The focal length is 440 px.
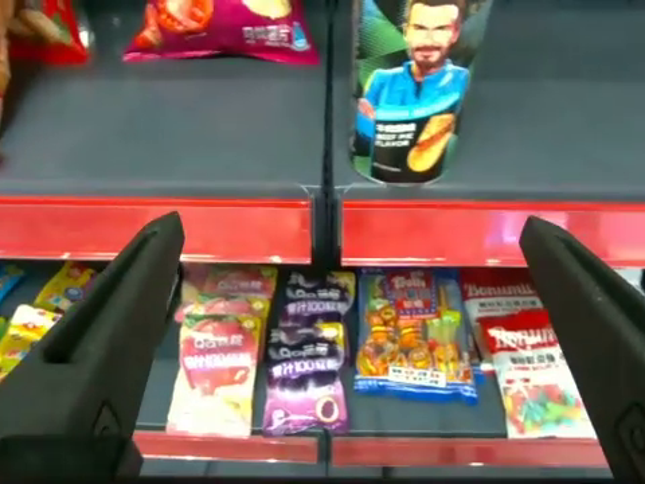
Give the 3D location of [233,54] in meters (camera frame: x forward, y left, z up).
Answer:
(0.378, 0.077, 0.161)

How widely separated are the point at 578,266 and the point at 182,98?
30.8 centimetres

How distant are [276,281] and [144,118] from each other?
16.52 inches

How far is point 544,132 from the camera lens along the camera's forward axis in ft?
0.989

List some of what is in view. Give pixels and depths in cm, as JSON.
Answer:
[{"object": "green-patterned can", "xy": [410, 88], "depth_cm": 21.5}]

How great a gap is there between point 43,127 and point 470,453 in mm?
585

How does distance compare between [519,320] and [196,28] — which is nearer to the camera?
[196,28]

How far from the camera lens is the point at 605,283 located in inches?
3.88

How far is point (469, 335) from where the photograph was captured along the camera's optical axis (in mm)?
631

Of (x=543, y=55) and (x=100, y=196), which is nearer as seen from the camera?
(x=100, y=196)

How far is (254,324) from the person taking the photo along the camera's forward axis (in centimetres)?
63.3

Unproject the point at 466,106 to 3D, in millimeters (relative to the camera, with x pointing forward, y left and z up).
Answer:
(325, -106, 100)

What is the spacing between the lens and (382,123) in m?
0.232

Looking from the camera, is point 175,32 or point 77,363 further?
point 175,32

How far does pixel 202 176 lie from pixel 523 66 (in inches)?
11.31

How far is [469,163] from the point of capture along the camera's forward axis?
0.900 feet

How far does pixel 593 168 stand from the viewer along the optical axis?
0.893 feet

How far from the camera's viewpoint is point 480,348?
0.625 m
